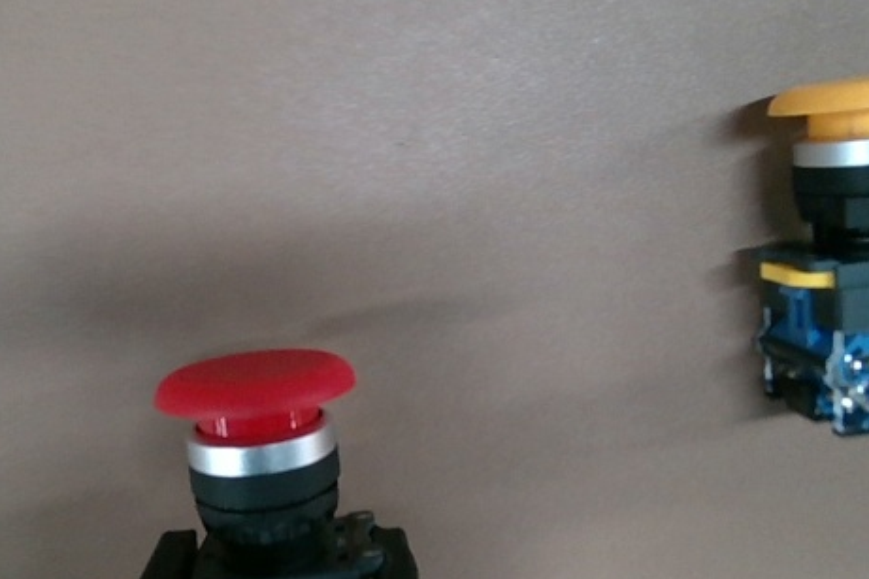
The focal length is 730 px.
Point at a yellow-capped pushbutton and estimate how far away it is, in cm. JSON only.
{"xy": [868, 106], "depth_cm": 15.0}
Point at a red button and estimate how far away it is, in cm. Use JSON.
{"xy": [261, 395], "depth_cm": 13.6}
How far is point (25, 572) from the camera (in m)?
0.191
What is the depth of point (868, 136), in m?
0.151
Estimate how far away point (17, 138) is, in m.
0.174
